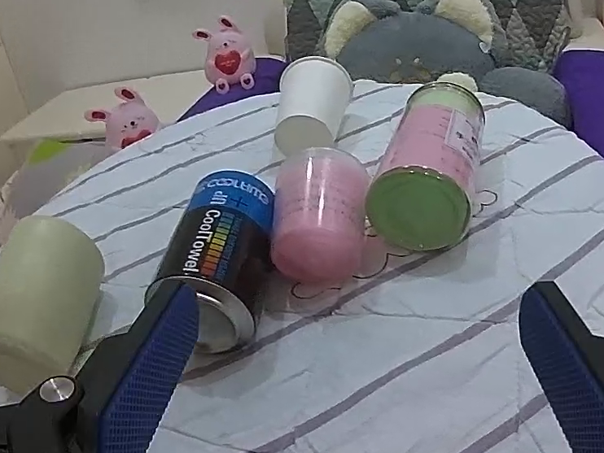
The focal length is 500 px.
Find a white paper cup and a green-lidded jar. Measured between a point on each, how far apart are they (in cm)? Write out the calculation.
White paper cup: at (313, 83), depth ≈ 45.9 cm
Green-lidded jar: at (422, 193), depth ≈ 30.1 cm
Gap in the image plane ≈ 12.0 cm
Depth gap = 45.9 - 30.1 = 15.8 cm
Total distance = √(gap in the image plane² + depth gap²) = √(12.0² + 15.8²) = 19.8 cm
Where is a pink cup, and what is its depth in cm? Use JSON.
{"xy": [317, 241], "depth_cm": 28.9}
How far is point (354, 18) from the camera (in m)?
1.060
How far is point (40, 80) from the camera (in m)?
1.785
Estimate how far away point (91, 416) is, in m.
0.065
